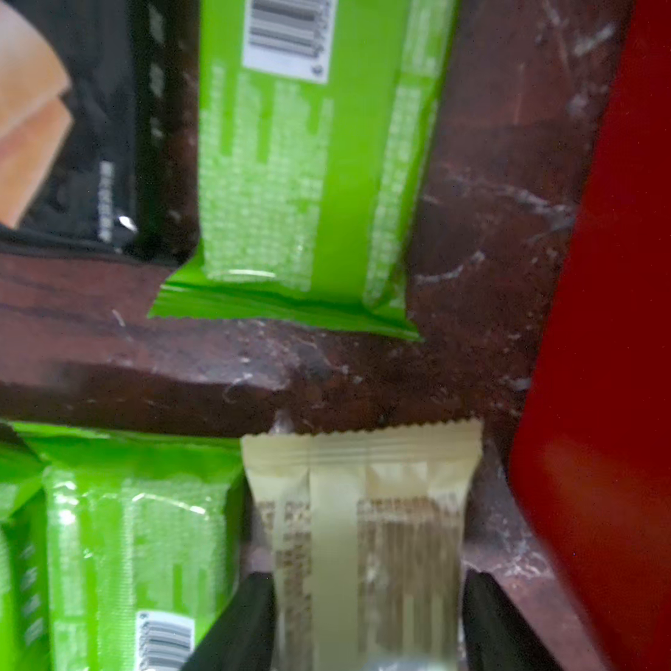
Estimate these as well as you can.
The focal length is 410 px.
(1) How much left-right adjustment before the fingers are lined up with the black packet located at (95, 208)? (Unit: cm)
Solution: Left: 5.0 cm
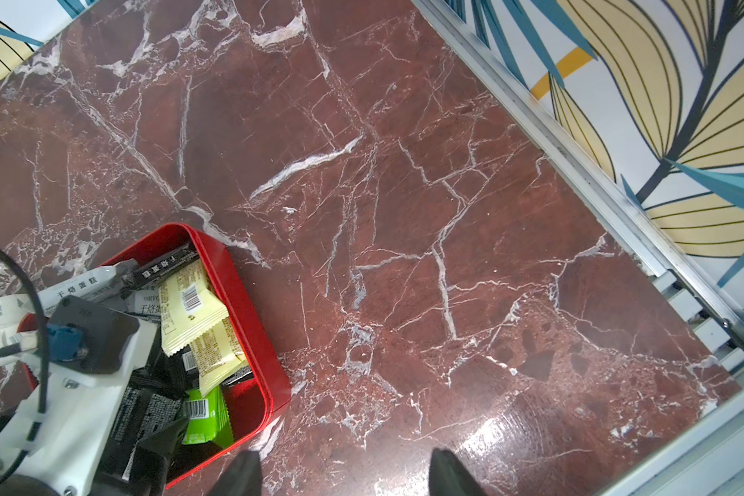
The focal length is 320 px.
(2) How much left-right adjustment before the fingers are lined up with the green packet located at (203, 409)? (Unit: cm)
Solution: Left: 12.1 cm
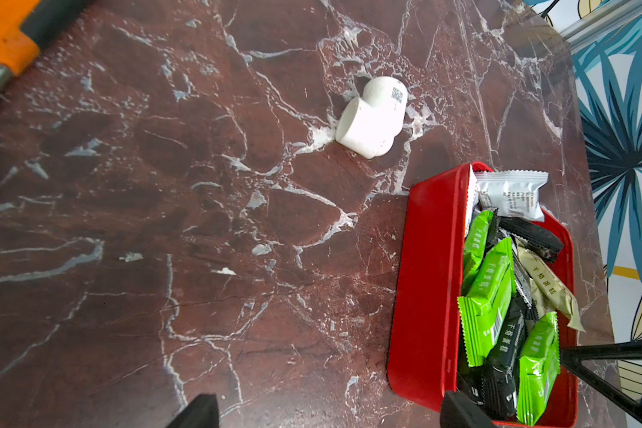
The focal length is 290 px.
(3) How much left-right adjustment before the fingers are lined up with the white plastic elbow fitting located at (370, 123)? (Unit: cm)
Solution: Right: 3.2 cm
